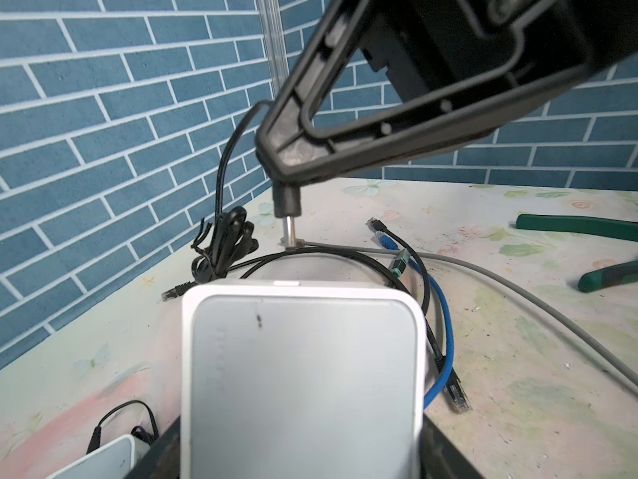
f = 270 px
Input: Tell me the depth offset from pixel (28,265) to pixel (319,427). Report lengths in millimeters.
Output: -269mm
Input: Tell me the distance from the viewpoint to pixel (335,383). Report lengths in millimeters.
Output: 74mm
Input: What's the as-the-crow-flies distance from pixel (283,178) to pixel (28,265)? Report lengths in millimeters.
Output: 480mm
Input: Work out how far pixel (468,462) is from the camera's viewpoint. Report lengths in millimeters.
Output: 65mm
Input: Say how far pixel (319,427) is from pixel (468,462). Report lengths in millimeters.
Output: 38mm
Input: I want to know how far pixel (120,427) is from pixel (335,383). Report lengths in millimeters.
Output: 281mm
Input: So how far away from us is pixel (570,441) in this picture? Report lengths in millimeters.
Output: 194mm
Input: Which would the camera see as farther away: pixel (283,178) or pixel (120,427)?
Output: Pixel (120,427)
